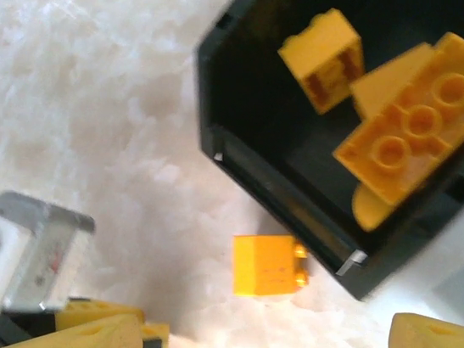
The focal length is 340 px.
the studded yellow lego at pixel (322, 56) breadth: 3.3cm
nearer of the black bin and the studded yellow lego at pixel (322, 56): the studded yellow lego
